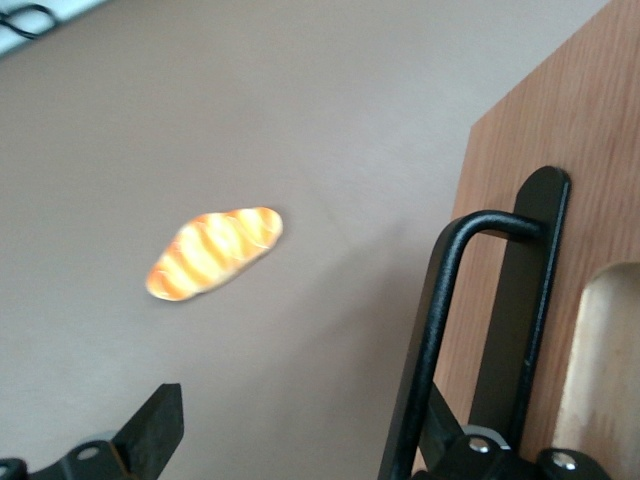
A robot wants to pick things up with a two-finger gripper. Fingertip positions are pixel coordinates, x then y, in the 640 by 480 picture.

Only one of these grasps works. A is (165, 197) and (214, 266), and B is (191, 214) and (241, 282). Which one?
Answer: B

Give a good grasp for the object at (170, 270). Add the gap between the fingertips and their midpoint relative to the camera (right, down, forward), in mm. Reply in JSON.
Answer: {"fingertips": [[190, 214], [241, 283]], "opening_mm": 85, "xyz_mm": [-104, 3, 375]}

